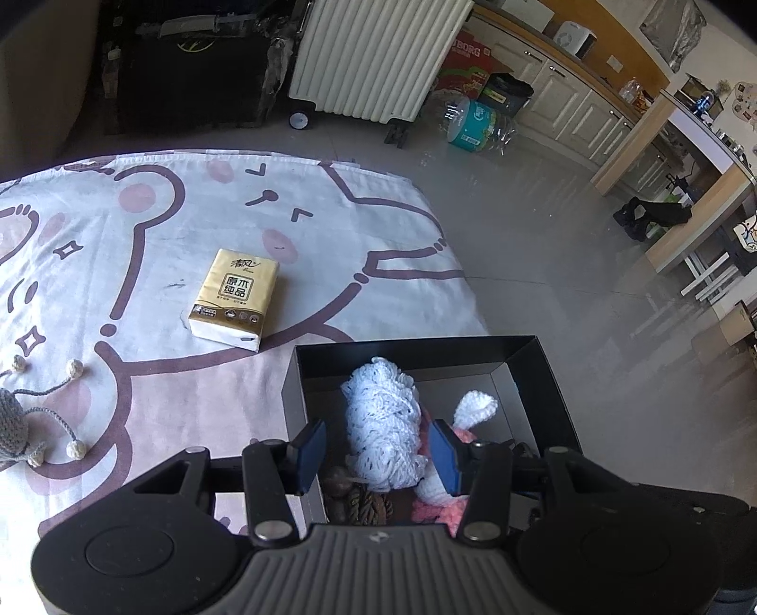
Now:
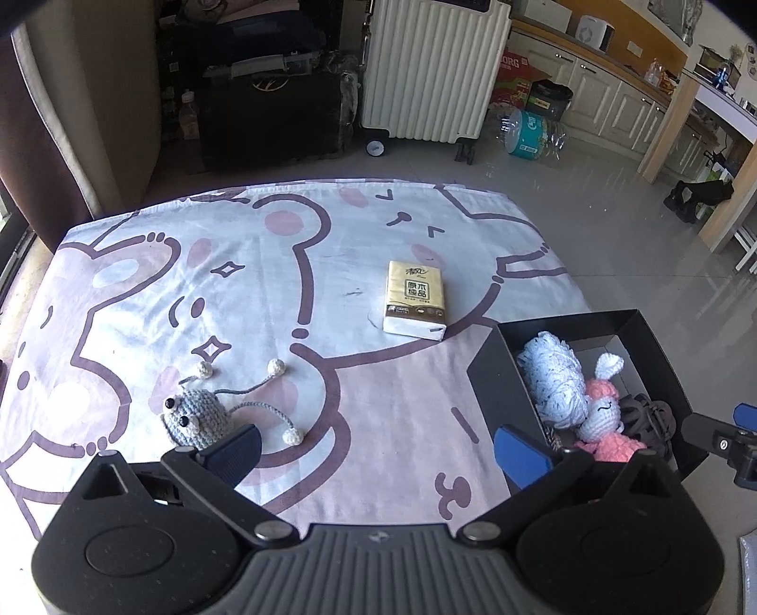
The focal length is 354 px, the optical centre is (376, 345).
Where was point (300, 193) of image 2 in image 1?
[165, 164]
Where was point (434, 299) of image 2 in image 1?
[253, 300]
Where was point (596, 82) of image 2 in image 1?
[564, 86]
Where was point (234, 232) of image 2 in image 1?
[88, 206]
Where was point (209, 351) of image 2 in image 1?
[28, 343]
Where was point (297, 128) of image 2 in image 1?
[215, 93]
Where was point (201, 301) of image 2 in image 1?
[35, 285]
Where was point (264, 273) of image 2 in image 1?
[97, 256]
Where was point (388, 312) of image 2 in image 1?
[192, 314]
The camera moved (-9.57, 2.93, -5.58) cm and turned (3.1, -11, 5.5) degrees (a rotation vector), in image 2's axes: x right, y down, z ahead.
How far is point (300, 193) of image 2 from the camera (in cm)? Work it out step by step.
Match in image 1: (165, 164)
Lens distortion: too large to triangulate
Depth ≈ 41.9 cm
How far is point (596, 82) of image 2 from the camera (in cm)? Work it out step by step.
Match in image 1: (564, 86)
Lens distortion: too large to triangulate
Depth ≈ 109.7 cm
